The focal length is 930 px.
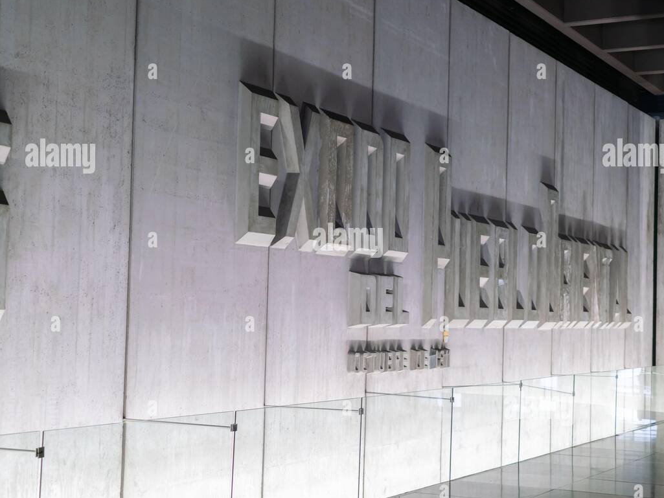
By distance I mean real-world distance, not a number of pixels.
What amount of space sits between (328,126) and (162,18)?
178cm

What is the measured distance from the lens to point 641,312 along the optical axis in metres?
15.4

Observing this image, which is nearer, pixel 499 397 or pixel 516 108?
pixel 499 397

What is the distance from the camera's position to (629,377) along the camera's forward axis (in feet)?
33.3

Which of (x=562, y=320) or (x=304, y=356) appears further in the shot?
(x=562, y=320)

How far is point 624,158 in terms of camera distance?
14774mm

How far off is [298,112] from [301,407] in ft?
7.92

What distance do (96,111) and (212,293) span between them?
5.11 feet

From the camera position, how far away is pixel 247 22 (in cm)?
689

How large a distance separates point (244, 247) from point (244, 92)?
3.63ft

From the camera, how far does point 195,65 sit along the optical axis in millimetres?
6376

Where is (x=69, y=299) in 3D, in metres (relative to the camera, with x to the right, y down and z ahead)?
(-1.52, 0.29, 5.43)

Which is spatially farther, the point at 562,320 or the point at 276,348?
the point at 562,320

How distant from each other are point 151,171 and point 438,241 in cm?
388

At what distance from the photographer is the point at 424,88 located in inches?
364

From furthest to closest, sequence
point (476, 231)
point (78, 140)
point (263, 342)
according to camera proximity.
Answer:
point (476, 231) → point (263, 342) → point (78, 140)

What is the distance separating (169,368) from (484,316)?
4725 millimetres

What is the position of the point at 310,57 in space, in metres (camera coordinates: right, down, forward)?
(-0.17, -1.55, 7.59)

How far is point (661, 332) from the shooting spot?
1586 cm

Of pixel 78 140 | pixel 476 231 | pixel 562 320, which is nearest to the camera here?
pixel 78 140

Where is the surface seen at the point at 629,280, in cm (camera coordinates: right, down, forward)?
(477, 51, 1483)

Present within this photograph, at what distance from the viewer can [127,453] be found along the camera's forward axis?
4819mm

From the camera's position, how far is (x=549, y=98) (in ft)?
39.4
